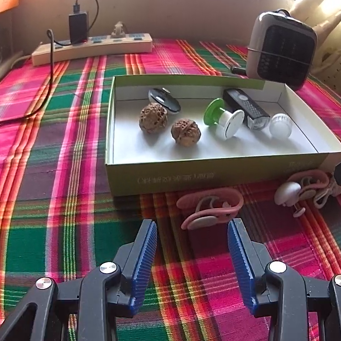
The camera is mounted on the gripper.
Q: Given the black disc seen at (165, 100) and the plaid tablecloth seen at (22, 219), return the one farther from the camera.
A: black disc
Q: Given the white cap seen at (280, 125) and the pink clip seen at (209, 208), return the one farther from the camera.
A: white cap
Q: Given the green-and-white spool seen at (224, 120) and pixel (110, 331), return the one farther from the camera.
A: green-and-white spool seen at (224, 120)
Q: Given the green box seen at (191, 175) and pixel (131, 17), return the one farther from the camera.
A: pixel (131, 17)
Q: Given pixel (186, 55) and the white knob seen at (287, 194), return the one farther from the camera.
A: pixel (186, 55)
